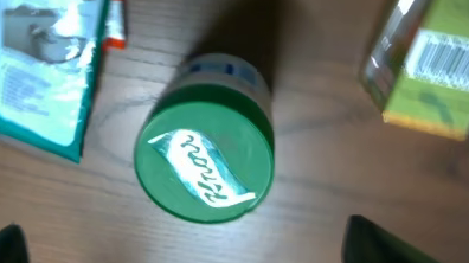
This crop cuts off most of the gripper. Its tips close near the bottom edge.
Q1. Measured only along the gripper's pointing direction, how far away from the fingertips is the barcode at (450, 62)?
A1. 3.5 inches.

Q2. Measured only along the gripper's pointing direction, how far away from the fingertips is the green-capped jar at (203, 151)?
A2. 2.9 inches.

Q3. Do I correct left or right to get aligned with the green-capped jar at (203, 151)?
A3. Right.

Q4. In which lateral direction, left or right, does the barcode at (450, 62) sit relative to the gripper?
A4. Right.

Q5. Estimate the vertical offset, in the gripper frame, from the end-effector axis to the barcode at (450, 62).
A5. Up 0.9 inches.

